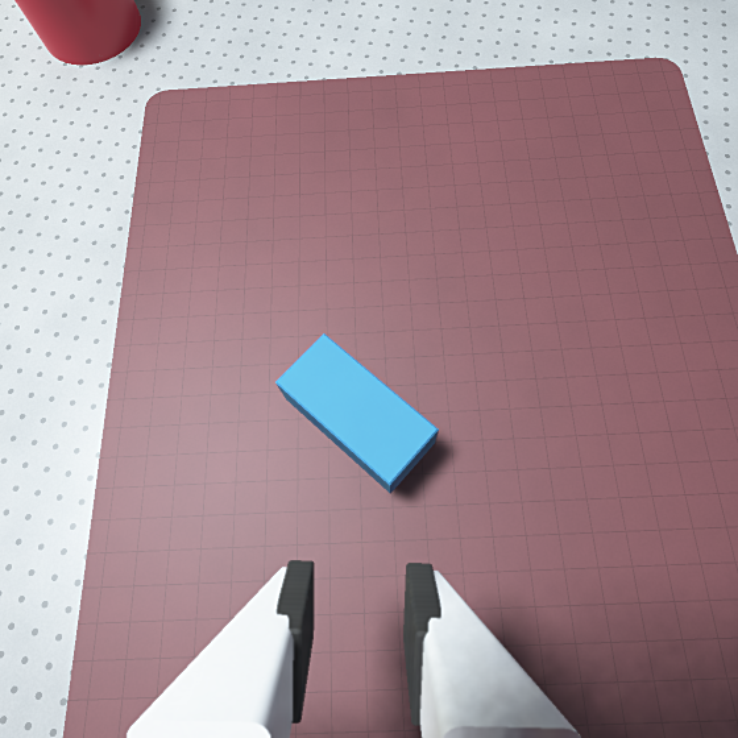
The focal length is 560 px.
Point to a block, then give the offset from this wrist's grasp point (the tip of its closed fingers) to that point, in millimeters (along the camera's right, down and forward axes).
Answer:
[357, 411], offset (-1, -34, 56)

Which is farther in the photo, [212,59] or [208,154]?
[212,59]

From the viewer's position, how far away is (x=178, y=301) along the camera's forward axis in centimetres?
20.9

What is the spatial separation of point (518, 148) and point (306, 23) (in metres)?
0.12

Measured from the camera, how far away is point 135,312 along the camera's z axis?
20.8 centimetres

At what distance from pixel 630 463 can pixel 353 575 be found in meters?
0.10

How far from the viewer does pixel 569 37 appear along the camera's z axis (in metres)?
0.25

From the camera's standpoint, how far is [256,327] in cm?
20.4

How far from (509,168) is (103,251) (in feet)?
0.54

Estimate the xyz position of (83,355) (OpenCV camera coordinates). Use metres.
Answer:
(-0.106, -0.005, 0.206)

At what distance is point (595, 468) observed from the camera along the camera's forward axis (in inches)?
7.11

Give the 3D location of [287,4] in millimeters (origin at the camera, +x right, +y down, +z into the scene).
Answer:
(-39, -173, 264)

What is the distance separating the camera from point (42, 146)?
0.791 ft

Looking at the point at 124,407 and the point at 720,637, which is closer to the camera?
the point at 720,637

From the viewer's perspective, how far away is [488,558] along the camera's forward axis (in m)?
0.17

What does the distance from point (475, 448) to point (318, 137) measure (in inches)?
5.66

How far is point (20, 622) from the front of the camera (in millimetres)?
175
